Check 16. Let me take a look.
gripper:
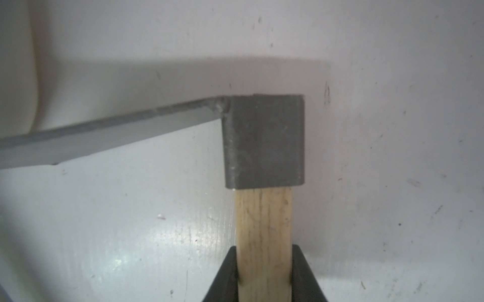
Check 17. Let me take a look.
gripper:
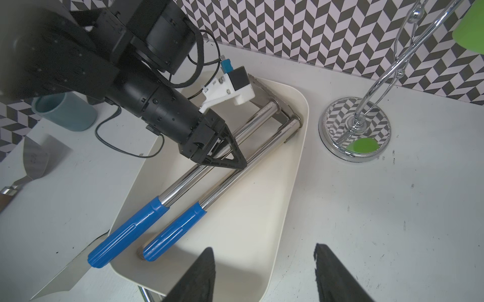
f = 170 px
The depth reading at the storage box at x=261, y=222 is 0.322 meters.
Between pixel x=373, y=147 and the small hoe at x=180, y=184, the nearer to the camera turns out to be the small hoe at x=180, y=184.
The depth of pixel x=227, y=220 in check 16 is 0.095 meters.
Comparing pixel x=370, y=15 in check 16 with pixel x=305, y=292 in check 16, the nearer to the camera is pixel x=305, y=292 in check 16.
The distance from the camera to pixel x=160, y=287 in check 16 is 0.100 meters.
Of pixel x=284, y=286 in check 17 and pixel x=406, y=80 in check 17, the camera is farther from pixel x=406, y=80 in check 17.
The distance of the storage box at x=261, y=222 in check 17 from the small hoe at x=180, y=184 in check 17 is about 0.162 meters.
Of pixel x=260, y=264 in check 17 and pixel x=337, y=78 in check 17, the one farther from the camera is pixel x=337, y=78 in check 17.
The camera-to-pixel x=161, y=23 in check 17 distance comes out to 0.179 meters.
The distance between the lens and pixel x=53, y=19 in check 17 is 0.131 meters.
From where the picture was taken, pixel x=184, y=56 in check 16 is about 0.084 meters away.
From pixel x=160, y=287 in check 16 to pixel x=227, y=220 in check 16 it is 0.057 meters.
